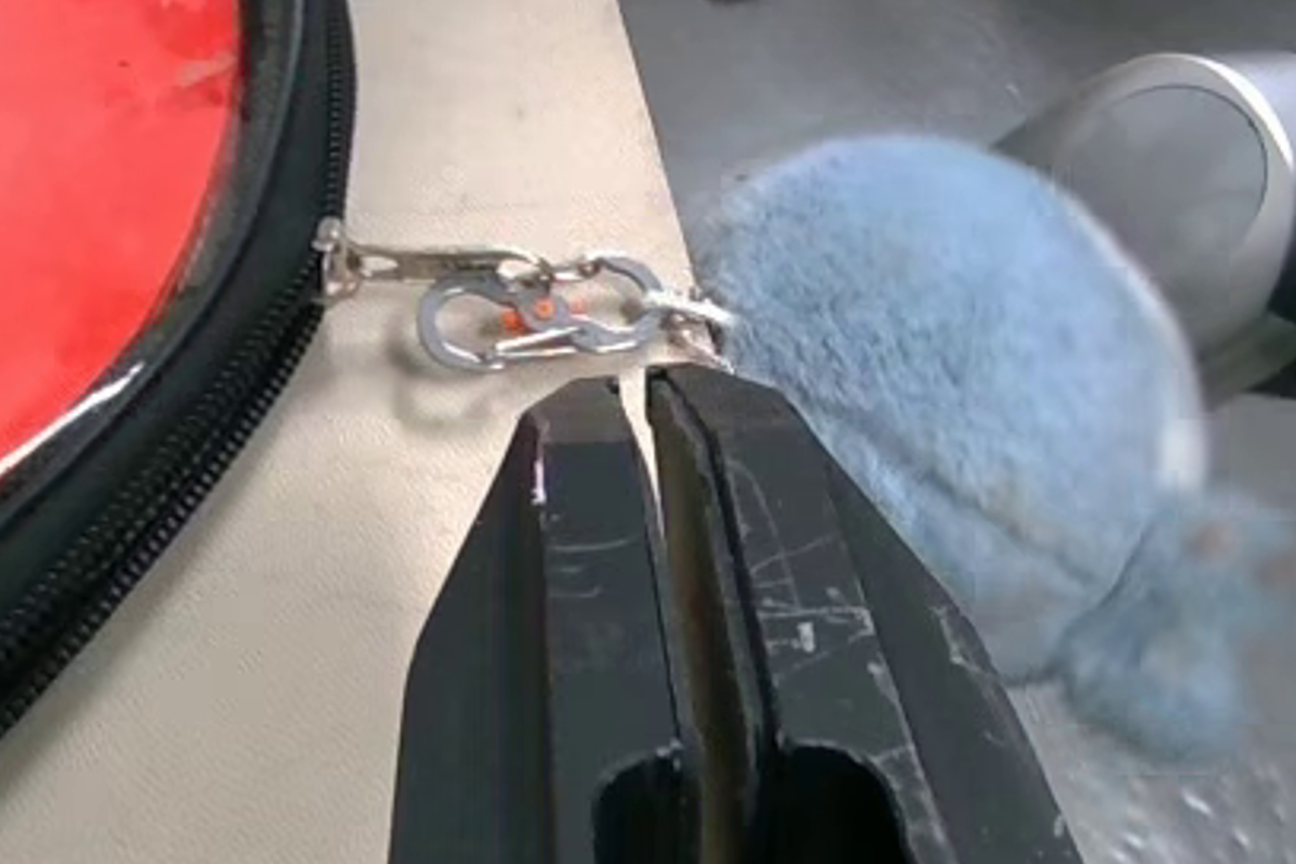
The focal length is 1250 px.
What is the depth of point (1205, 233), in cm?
27.1
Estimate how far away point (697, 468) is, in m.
0.079
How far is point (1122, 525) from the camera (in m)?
0.124
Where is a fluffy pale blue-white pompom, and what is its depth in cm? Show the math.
Location: (951, 322)
Opposite edges: (797, 156), (1237, 666)
Size in pixels = sqrt((1237 - 797)**2 + (666 - 156)**2) = 674 px
Real size ~ 7.4 cm
Depth = focal length * real size / size in pixels = 1250 * 7.4 / 674 = 13.7 cm
